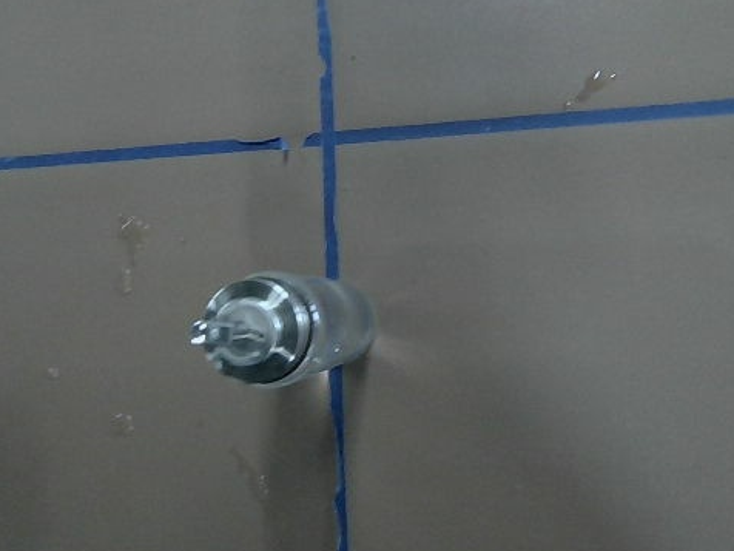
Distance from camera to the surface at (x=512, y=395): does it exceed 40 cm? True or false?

true

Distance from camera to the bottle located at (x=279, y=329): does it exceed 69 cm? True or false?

false

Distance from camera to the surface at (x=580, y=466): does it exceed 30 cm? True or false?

true

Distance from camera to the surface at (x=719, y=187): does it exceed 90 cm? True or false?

false

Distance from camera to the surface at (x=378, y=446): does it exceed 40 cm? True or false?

true

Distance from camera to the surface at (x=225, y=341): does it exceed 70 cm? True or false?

false

